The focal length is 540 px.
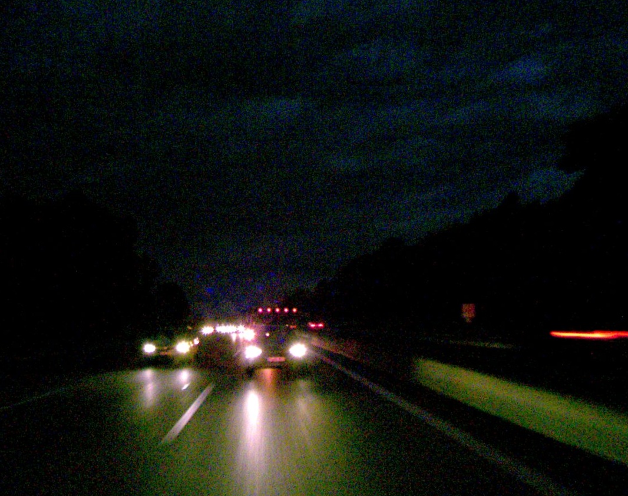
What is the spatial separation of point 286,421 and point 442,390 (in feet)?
11.6

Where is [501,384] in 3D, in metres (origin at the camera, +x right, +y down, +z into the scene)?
(2.83, 2.07, 8.18)

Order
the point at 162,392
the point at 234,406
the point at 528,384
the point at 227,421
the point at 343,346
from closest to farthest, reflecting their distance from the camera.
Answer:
the point at 528,384 → the point at 227,421 → the point at 234,406 → the point at 162,392 → the point at 343,346

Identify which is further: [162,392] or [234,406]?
[162,392]

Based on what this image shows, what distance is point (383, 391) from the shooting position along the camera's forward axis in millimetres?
11922

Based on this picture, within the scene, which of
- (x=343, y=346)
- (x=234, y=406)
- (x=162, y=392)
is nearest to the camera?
(x=234, y=406)

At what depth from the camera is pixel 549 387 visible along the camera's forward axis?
6890mm

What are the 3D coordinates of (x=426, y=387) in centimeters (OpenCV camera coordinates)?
(241, 298, 1145)

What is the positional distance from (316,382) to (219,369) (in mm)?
5630

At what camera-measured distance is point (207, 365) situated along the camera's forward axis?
66.9 feet

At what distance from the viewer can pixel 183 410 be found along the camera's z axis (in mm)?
9817

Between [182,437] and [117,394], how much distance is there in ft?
18.3

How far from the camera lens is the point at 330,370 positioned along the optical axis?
17.2m

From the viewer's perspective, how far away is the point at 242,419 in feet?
29.1

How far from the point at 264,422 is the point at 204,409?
6.43 feet

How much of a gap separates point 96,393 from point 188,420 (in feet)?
15.9

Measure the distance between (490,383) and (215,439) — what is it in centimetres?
442

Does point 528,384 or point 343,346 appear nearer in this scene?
point 528,384

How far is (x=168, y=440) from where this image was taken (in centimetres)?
724

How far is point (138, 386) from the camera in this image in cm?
1373

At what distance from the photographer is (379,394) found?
11.3 m

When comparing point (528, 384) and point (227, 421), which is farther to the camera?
point (227, 421)

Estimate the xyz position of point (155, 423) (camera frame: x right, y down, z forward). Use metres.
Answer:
(-2.66, 2.93, 8.55)
